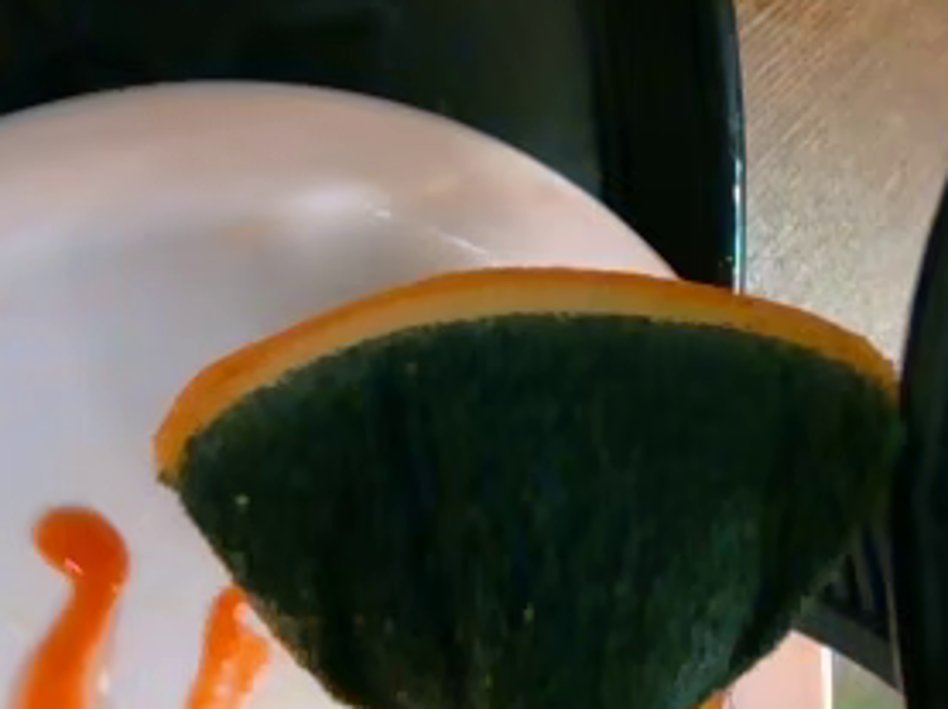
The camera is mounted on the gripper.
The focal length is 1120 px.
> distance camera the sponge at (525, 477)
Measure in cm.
7.5 cm.
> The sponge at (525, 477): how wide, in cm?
3.9 cm.
